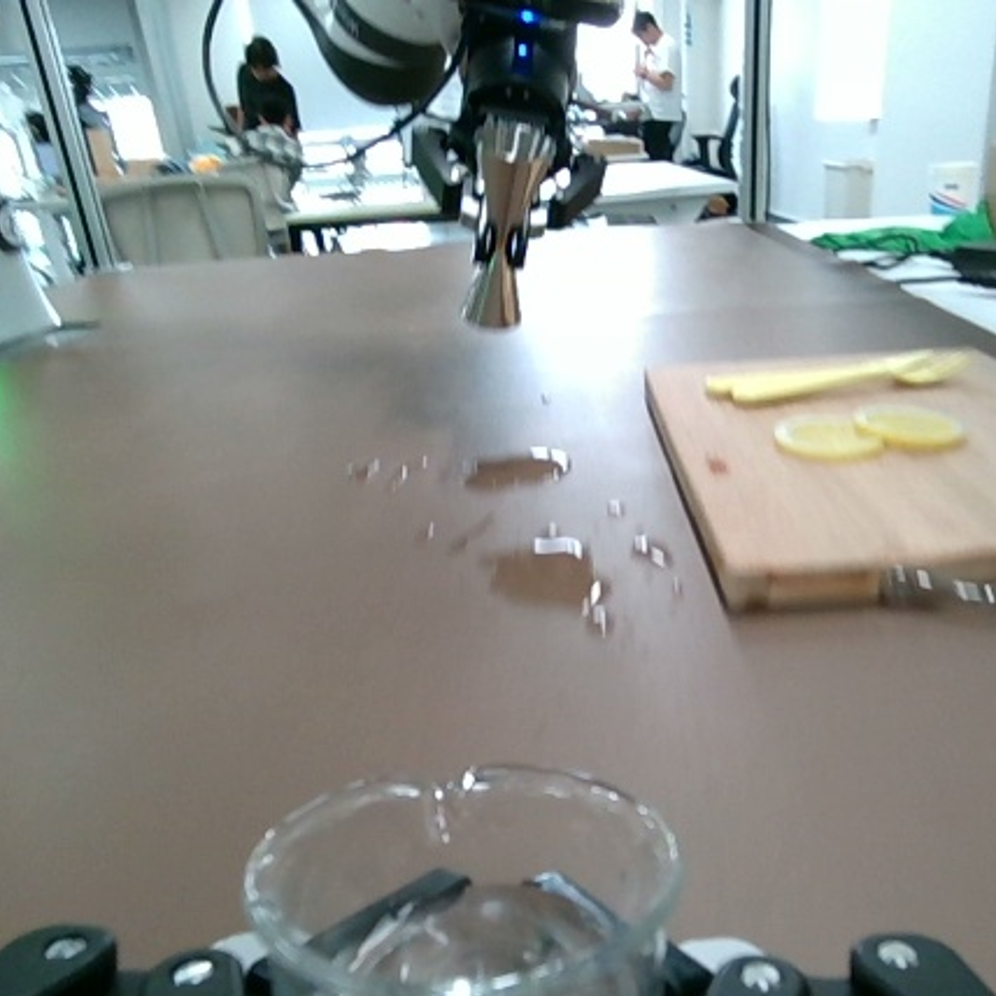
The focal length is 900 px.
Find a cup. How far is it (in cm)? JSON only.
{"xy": [464, 929], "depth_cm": 12.3}
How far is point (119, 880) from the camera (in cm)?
24.8
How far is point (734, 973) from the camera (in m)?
0.113
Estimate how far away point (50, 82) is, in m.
1.479
